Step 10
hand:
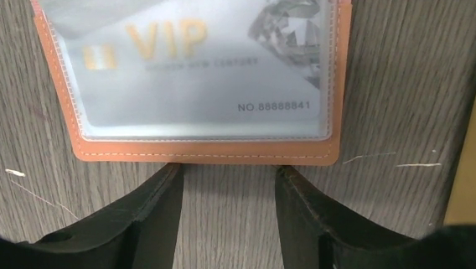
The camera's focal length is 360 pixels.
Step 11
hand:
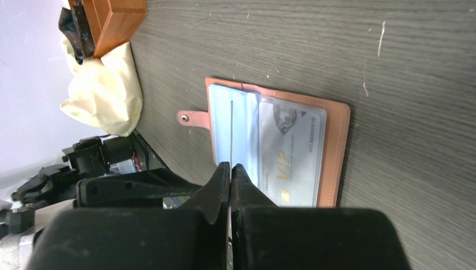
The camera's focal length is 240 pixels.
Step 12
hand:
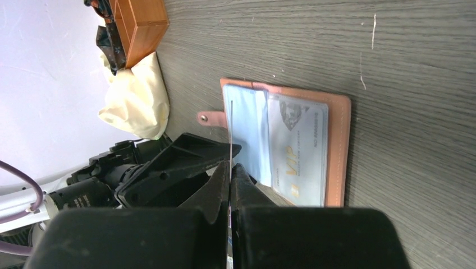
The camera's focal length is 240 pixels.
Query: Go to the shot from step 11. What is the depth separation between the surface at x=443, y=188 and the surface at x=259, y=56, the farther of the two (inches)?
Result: 3.0 inches
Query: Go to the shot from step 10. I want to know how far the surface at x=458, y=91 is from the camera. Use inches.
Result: 5.1 inches
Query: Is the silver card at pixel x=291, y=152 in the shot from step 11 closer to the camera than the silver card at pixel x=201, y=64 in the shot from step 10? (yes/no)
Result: no
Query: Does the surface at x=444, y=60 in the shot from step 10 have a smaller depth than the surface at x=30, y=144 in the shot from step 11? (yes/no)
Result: yes
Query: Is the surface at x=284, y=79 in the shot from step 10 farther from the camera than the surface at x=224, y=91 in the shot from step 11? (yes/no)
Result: no
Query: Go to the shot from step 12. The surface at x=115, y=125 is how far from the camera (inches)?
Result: 19.7 inches
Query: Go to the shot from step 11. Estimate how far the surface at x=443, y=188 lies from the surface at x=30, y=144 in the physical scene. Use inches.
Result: 37.4 inches
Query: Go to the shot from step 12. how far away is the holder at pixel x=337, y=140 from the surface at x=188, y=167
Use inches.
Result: 5.8 inches
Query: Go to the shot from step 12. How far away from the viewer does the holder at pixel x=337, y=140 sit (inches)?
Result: 6.1 inches
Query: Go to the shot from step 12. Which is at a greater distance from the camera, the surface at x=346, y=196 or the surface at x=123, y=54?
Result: the surface at x=123, y=54
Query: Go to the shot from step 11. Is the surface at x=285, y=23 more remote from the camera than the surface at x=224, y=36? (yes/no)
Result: no
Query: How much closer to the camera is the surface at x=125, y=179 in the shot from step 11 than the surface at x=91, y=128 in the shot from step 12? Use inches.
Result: 21.9 inches
